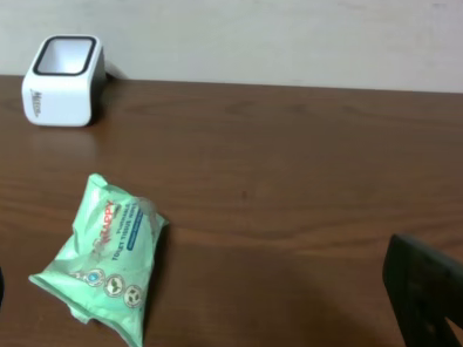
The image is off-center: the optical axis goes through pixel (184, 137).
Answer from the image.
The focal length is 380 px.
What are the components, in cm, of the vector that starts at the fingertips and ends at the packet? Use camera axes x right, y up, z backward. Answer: (-5.5, -5.3, -14.9)
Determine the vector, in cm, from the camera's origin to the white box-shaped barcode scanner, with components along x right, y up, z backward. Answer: (-14.4, 7.6, -46.4)
